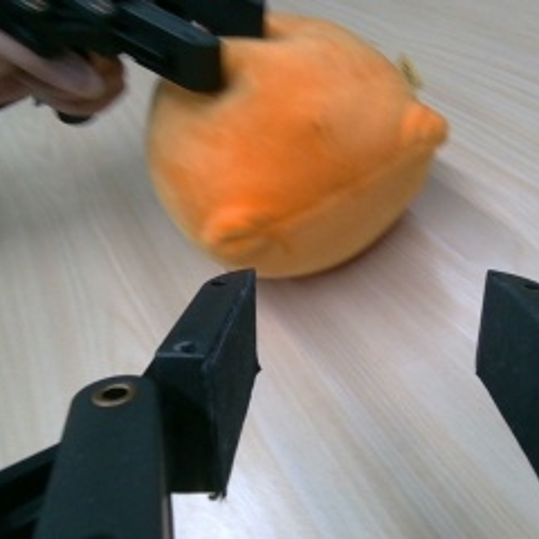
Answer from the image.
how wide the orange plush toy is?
0.112 meters.

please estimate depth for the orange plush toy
0.181 meters.

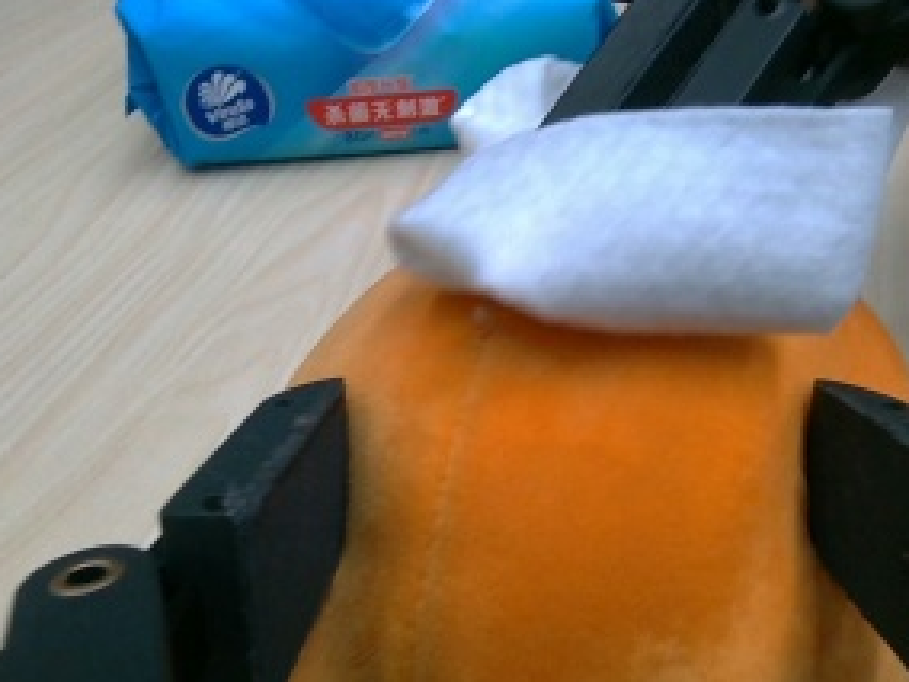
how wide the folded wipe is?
0.026 meters.

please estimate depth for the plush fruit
0.074 meters.

